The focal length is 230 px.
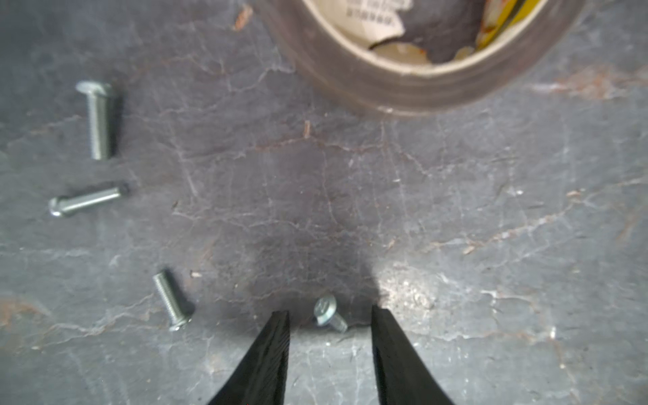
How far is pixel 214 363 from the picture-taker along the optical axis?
0.098 m

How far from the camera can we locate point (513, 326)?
0.331 ft

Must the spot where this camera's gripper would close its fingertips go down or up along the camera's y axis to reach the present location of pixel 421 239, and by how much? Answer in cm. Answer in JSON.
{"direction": "up", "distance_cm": 3.4}

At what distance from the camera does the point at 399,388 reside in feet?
0.201

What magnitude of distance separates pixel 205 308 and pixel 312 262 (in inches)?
1.89

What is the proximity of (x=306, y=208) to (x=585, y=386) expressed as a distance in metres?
0.158

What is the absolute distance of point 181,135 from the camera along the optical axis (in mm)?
80

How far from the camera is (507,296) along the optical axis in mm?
98

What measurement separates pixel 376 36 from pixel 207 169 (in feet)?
0.232

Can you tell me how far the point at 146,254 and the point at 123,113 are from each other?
49mm

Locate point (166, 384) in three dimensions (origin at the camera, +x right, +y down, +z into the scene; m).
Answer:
(-0.071, 0.078, 0.099)

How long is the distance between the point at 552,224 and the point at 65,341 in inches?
8.11

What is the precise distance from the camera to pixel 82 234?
0.085 m

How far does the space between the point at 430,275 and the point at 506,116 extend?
0.064 meters

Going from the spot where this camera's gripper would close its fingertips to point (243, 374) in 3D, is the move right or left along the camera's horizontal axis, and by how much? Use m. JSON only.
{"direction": "left", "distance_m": 0.023}

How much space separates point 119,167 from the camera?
81 mm

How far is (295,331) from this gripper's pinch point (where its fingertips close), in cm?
1.4

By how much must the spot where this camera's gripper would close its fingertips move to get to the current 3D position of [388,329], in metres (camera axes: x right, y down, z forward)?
(0.021, -0.007, -0.017)

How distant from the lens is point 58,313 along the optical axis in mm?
91

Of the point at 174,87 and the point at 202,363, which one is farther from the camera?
the point at 202,363

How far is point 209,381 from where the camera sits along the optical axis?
0.100 m

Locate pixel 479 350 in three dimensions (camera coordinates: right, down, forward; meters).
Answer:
(0.070, 0.066, 0.103)

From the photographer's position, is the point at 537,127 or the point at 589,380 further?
the point at 589,380

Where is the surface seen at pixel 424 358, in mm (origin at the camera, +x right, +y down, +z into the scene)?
(44, 69, 102)
